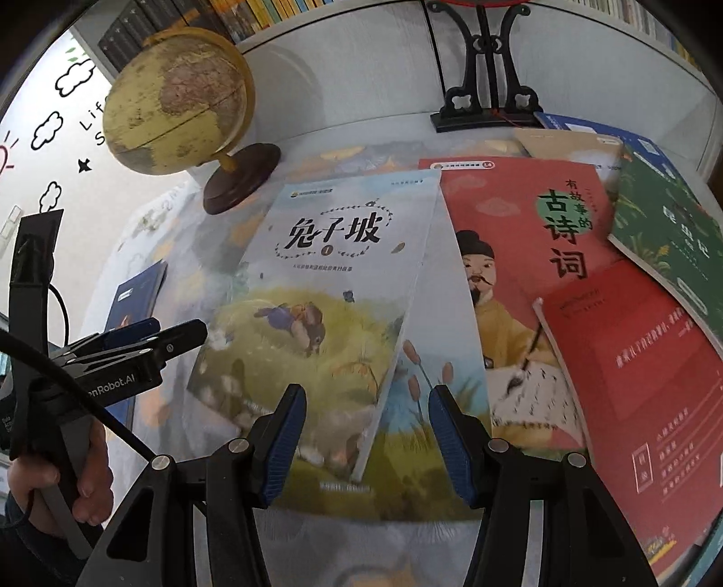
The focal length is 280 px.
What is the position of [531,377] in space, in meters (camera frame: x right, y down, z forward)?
(0.087, 0.030, 0.125)

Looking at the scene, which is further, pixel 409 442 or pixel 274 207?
pixel 274 207

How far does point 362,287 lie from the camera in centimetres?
18.1

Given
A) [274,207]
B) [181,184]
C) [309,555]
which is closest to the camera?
[309,555]

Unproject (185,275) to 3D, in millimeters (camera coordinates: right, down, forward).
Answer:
(-208, -52, 272)

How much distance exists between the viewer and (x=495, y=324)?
0.467ft

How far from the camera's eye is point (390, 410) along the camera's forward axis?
144mm

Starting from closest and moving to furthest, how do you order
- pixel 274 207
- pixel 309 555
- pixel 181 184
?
1. pixel 309 555
2. pixel 274 207
3. pixel 181 184

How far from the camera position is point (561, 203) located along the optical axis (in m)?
0.154

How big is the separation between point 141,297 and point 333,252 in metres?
0.292

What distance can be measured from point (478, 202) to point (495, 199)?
0.045 ft

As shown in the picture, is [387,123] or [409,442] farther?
[387,123]

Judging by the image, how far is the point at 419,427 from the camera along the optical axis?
0.135m

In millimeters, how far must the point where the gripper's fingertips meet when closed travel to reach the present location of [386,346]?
37

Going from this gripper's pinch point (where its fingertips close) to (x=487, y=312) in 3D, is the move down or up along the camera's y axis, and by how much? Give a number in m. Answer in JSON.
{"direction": "up", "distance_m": 0.041}

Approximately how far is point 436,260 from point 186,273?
10.69 inches

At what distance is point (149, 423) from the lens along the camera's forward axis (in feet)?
0.669

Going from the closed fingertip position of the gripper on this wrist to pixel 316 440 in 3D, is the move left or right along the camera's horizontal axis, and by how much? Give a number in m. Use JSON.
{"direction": "left", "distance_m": 0.030}

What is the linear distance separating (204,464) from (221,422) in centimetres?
13.1

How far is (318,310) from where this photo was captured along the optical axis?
7.25 inches

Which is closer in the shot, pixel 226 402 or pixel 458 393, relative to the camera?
pixel 458 393

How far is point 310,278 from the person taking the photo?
20.0 cm

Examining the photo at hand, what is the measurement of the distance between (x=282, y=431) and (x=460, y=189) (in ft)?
0.659

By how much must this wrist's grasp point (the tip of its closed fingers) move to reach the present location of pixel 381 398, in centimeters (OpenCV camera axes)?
(0.8, 0.6, 1.8)

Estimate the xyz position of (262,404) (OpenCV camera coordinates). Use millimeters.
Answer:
(-68, 56, 171)

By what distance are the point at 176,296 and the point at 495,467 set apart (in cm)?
32.4

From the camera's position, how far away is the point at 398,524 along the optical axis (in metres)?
0.124
